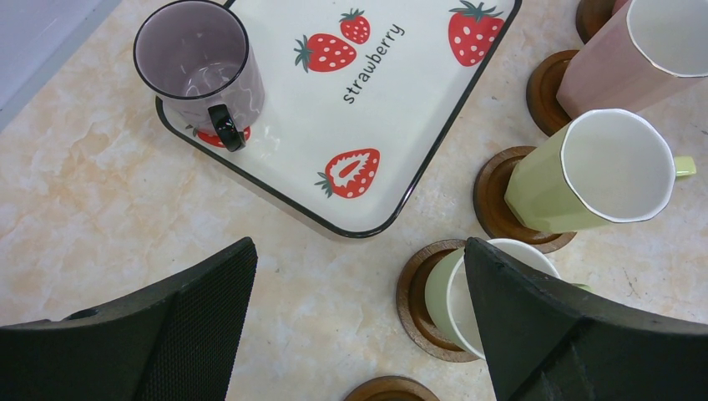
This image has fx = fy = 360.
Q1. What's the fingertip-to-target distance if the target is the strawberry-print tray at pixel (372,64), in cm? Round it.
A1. 29 centimeters

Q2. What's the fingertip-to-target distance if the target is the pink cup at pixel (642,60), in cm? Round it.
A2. 27 centimeters

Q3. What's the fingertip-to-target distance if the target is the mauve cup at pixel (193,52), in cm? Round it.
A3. 28 centimeters

